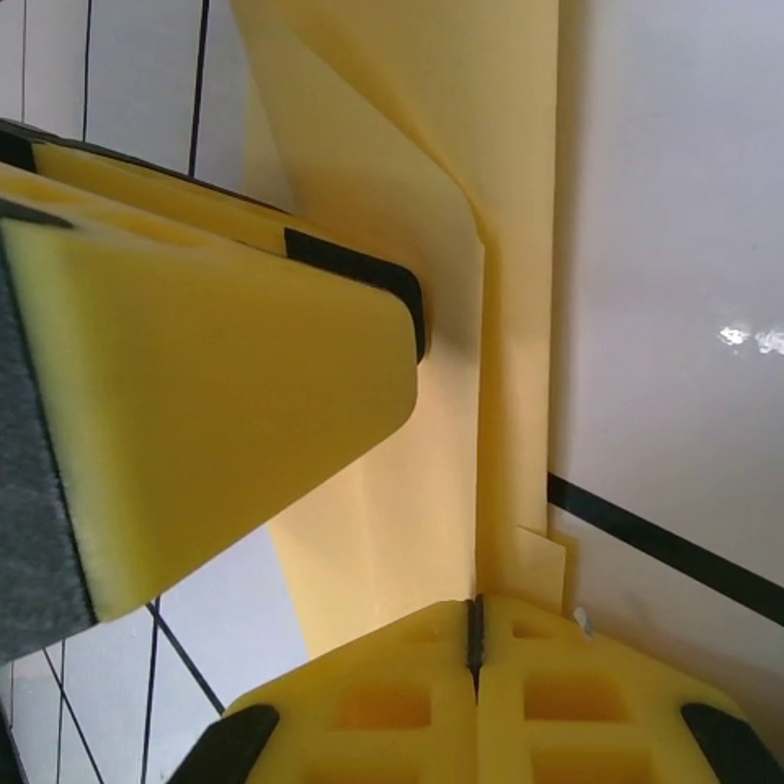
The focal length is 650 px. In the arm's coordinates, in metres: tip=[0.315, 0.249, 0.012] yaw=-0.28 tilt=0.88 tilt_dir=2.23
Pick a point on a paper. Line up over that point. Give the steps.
Paper: pixel (433, 164)
Spot straight below the gripper: (498, 629)
Error right in the picture ≈ -0.006 m
Error up in the picture ≈ 0.070 m
Picture right, in the arm's axes = (cos(yaw), sin(yaw)) = (cos(-0.28), sin(-0.28)) = (0.961, -0.276)
Picture up, in the arm's axes = (-sin(yaw), cos(yaw)) = (0.276, 0.961)
Move = error right * picture right + error up * picture up = -0.006 * (0.961, -0.276) + 0.070 * (0.276, 0.961) = (0.014, 0.069) m
New position = tip + move = (0.315, 0.249) + (0.014, 0.069) = (0.329, 0.318) m
Length of the move = sqrt(0.014^2 + 0.069^2) = 0.070 m
Already lined up (within 0.02 m)? 0.070 >= 0.02, so no
